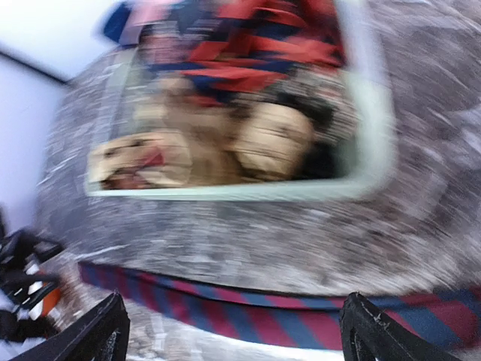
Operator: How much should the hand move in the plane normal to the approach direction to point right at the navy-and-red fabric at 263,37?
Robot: The gripper should go 0.024 m right and 0.113 m up.
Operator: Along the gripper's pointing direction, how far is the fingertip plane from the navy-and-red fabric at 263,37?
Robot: The navy-and-red fabric at 263,37 is 0.160 m ahead.
